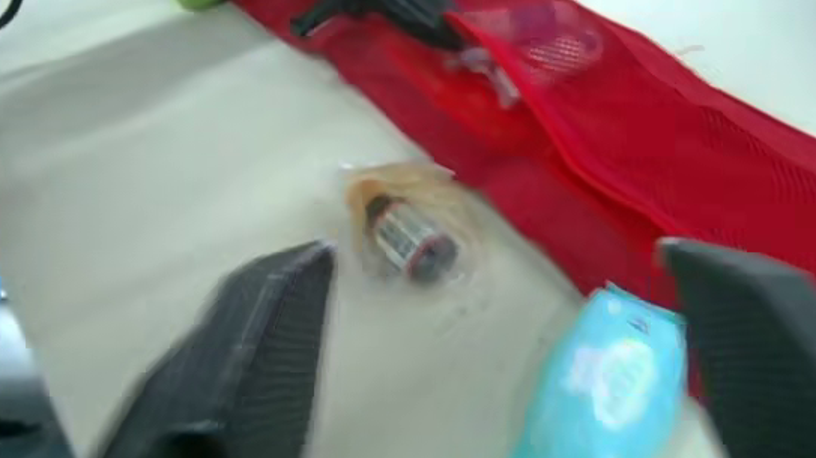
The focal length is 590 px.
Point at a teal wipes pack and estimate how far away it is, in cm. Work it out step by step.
Pixel: (603, 415)
Opposite edges: (540, 385), (662, 447)
Apparent size = √((662 - 540)² + (447 - 385)²) = 137 px
Actual size ≈ 4.8 cm
Distance from the camera = focal length × actual size / apparent size = 590 × 4.8 / 137 = 20.7 cm
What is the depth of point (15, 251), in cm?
29.0
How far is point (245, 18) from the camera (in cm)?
41.6
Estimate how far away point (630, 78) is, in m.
0.351
